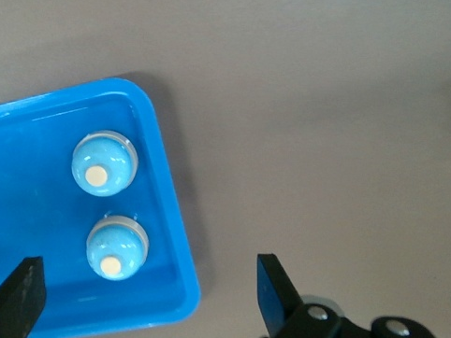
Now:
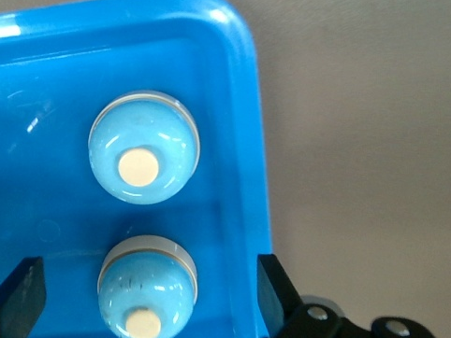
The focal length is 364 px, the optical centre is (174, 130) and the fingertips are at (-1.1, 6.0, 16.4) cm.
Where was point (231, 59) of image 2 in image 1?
[140, 113]
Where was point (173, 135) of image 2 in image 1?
[116, 156]
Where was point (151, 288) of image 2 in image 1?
[114, 245]
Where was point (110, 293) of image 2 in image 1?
[93, 250]
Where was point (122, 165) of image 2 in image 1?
[87, 175]
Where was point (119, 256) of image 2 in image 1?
[98, 229]
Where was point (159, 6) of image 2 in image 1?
[99, 89]
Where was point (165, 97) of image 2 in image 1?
[113, 134]
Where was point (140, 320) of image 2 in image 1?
[108, 262]
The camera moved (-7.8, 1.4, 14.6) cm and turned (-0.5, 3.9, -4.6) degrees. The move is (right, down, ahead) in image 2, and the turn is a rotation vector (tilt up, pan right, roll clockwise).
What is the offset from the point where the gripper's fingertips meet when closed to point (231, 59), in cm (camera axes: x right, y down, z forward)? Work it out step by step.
Same point in image 1: (140, 113)
Lens distortion: small
Corrected for the turn = (140, 113) rotated by (0.5, -3.9, 4.6) degrees = (116, 106)
Parallax in x = 116 − 231 = -115 px
Pixels from centre = 116 − 174 = -58 px
Depth = (focal length × move right − pixels from centre × move ahead) ÷ parallax = (364 × (-7.8) − (-58) × 14.6) ÷ (-115) = (-2839.2 − (-846.8)) ÷ (-115) = -1992.4 ÷ (-115) = 17.3 cm
Right of the camera = (x − centre x) × depth ÷ focal length = (231 − 174) × 17.3 ÷ 364 = 2.7 cm
Down from the camera = (y − centre y) × depth ÷ focal length = (59 − 130) × 17.3 ÷ 364 = -3.4 cm
Offset = (right, down, depth) − fingertips = (2.7, -3.4, 17.3) − (-1.1, 6.0, 16.4) = (3.8, -9.4, 0.9) cm
Would closing now pinch that exact spot? no
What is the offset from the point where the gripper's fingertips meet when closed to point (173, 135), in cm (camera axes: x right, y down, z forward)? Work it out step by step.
Same point in image 1: (116, 156)
Lens distortion: small
Corrected for the turn = (116, 156) rotated by (0.5, -3.9, 4.6) degrees = (89, 147)
Parallax in x = 89 − 173 = -84 px
Pixels from centre = 89 − 174 = -85 px
Depth = (focal length × move right − pixels from centre × move ahead) ÷ parallax = (364 × (-7.8) − (-85) × 14.6) ÷ (-84) = (-2839.2 − (-1241)) ÷ (-84) = -1598.2 ÷ (-84) = 19.0 cm
Right of the camera = (x − centre x) × depth ÷ focal length = (173 − 174) × 19.0 ÷ 364 = -0.1 cm
Down from the camera = (y − centre y) × depth ÷ focal length = (135 − 130) × 19.0 ÷ 364 = 0.3 cm
Offset = (right, down, depth) − fingertips = (-0.1, 0.3, 19.0) − (-1.1, 6.0, 16.4) = (1.0, -5.7, 2.6) cm
Would closing now pinch that exact spot? no
